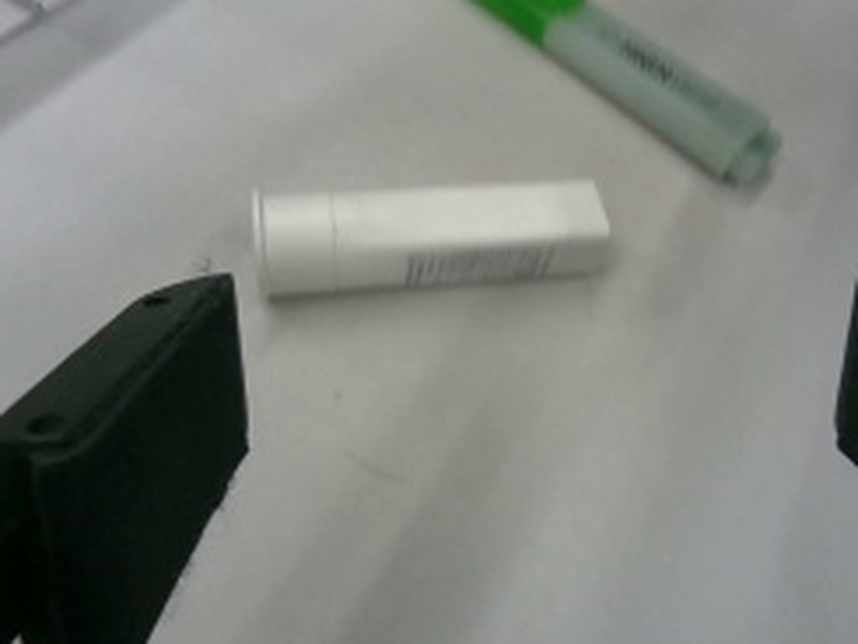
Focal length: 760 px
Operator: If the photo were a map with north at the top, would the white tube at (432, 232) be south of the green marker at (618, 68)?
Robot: yes
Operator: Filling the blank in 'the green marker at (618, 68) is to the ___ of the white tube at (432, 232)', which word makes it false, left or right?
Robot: left
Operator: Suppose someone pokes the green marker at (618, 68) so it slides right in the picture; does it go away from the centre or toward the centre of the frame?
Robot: away from the centre
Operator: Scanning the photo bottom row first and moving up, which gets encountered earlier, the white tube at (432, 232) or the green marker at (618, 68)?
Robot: the white tube
